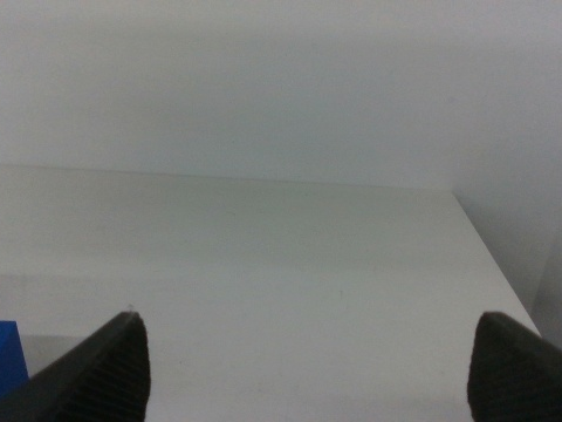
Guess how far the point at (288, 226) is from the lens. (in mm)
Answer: 557 mm
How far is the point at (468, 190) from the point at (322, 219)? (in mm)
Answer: 208 mm
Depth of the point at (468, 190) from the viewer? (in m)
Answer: 0.660 m
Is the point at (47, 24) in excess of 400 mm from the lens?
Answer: Yep
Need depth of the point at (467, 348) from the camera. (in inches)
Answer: 15.7 in
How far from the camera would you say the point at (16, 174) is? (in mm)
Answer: 629 mm
